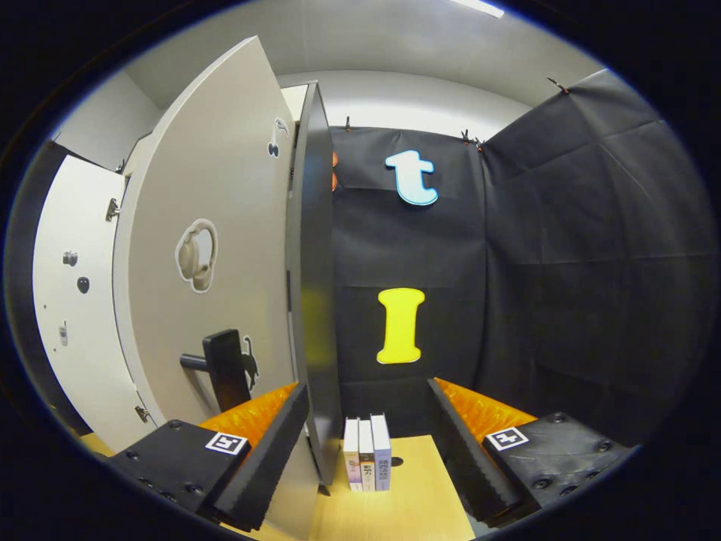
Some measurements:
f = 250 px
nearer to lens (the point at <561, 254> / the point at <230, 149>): The point at <230, 149>.
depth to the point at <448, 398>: 0.105 m.
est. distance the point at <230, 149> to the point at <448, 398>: 0.264 m.
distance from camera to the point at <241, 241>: 0.198 m.
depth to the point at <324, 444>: 0.330 m.
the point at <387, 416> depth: 0.713 m.
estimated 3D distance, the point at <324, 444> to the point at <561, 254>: 0.784 m.
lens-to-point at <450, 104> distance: 0.990 m.
